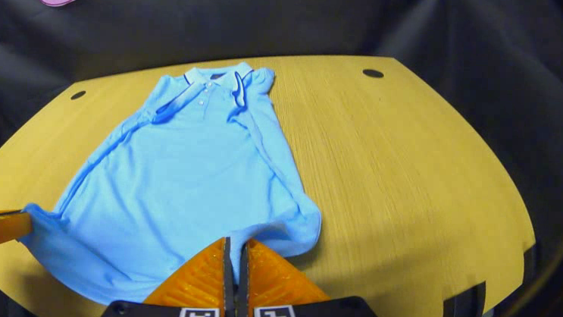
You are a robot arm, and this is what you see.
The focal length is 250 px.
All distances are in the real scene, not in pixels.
How far does the point at (91, 146) sit from the point at (74, 199)?

144 mm

How far off is the point at (393, 269) from whoever took this picture?

213 mm

For the point at (105, 214) and the point at (201, 287), whose distance to the camera is larger?

the point at (105, 214)

Need to know the nearer one: the point at (91, 146) or the point at (74, 199).

the point at (74, 199)

How far away from the viewer does the point at (329, 64) sit?

602 mm

So how far is the point at (105, 214) from the point at (329, 64)?

629 mm

